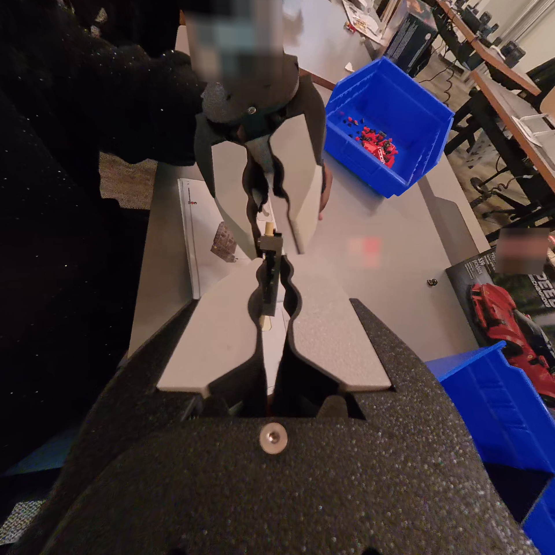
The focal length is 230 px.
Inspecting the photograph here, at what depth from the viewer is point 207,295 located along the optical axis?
0.317 ft

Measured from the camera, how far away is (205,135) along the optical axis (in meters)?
0.17

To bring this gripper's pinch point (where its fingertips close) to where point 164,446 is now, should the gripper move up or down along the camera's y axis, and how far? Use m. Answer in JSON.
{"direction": "down", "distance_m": 0.045}

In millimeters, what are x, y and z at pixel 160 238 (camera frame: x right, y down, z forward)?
(-137, -45, 273)

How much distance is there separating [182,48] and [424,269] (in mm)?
627

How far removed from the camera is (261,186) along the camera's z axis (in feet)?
0.63

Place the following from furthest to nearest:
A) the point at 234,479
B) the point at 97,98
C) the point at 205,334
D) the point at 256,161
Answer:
1. the point at 97,98
2. the point at 256,161
3. the point at 205,334
4. the point at 234,479

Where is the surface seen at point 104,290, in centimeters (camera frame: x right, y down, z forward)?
(-18.8, 1.4, 25.3)

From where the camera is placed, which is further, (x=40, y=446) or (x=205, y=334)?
(x=40, y=446)

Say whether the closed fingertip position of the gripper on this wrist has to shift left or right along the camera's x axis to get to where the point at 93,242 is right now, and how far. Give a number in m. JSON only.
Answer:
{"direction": "left", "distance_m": 0.194}

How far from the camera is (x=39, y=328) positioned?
206 mm

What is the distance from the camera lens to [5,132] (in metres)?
0.17

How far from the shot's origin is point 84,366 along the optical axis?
0.25m

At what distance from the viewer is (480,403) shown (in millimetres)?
304

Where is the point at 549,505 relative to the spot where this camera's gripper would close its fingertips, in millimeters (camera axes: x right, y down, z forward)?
(305, 264, 116)

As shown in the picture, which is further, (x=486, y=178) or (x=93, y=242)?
(x=486, y=178)

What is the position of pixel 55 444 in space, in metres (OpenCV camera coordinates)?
(-0.255, 0.191, 0.267)

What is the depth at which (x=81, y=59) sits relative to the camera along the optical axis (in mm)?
227

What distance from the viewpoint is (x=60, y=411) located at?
245mm

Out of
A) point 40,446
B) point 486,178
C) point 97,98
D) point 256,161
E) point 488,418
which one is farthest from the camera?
point 486,178

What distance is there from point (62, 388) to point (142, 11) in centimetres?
87.6

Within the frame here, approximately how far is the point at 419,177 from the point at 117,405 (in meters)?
0.49

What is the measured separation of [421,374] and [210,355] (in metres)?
0.06

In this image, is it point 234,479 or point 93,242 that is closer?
point 234,479

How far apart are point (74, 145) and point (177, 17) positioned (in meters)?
0.62

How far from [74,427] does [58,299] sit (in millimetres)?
162

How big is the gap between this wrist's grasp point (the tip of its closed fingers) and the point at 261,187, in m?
0.08
